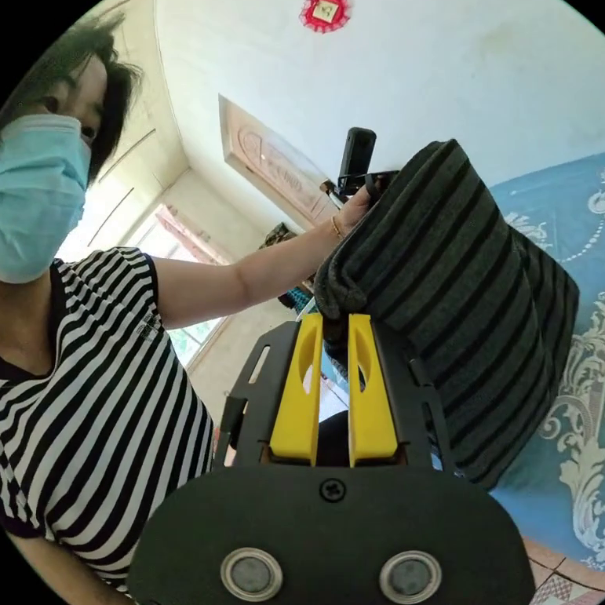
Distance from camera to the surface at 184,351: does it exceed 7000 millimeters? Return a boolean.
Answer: false
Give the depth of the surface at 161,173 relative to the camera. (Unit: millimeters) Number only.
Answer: 2963
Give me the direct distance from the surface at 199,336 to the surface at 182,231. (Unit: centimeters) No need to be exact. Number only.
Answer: 182
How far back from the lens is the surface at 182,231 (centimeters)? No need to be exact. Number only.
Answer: 349
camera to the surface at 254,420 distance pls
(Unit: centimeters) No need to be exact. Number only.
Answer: 7
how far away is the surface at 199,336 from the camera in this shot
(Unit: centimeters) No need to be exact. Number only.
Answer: 367
